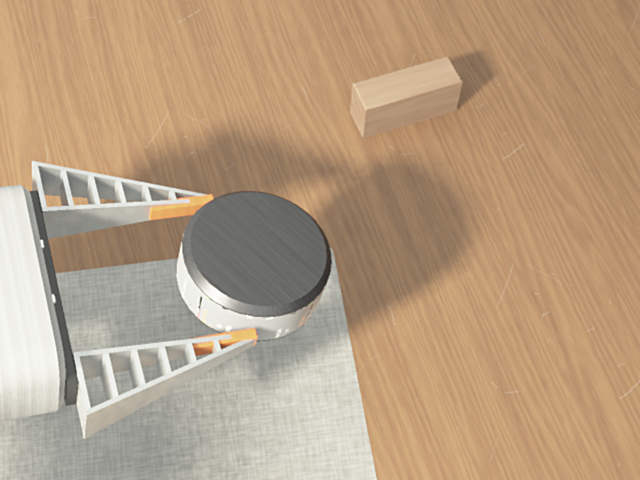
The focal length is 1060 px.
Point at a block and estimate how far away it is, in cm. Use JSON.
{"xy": [405, 97], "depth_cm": 75.9}
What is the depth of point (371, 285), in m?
0.720
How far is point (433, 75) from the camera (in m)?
0.769
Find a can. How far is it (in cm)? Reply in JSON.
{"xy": [253, 264], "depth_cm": 58.3}
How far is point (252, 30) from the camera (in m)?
0.834
